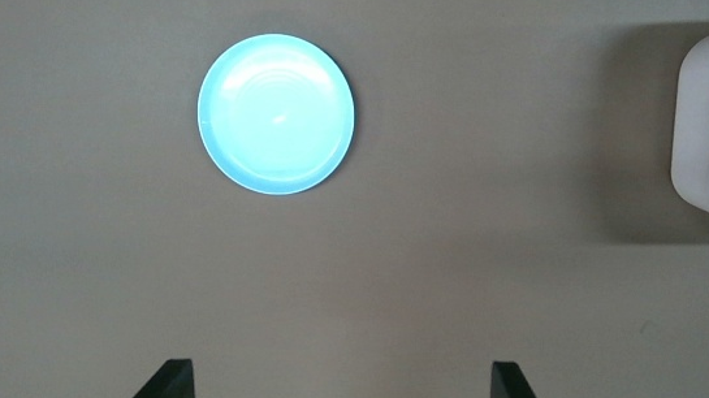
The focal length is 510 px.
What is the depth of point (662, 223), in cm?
60.6
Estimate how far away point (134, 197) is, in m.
0.63
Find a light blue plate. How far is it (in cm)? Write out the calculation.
Position in the image: (275, 96)
Edges: (275, 34), (275, 194)
Apparent span = 194 - 34 = 160 px
Physical span ≈ 18.7 cm
Distance from the camera = focal length · physical span / apparent span = 510 · 18.7 / 160 = 59.6 cm
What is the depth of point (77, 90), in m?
0.61
